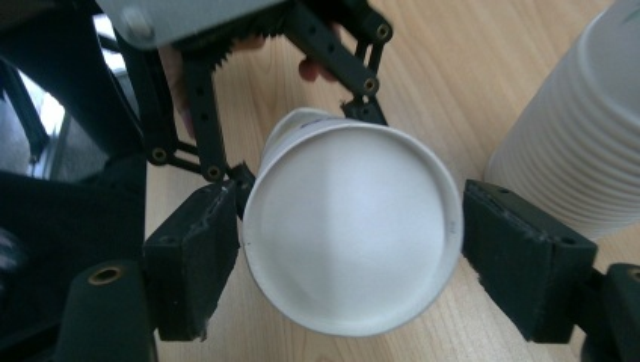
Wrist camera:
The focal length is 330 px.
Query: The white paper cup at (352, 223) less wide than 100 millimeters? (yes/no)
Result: yes
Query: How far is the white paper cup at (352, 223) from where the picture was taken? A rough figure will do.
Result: 9 centimeters
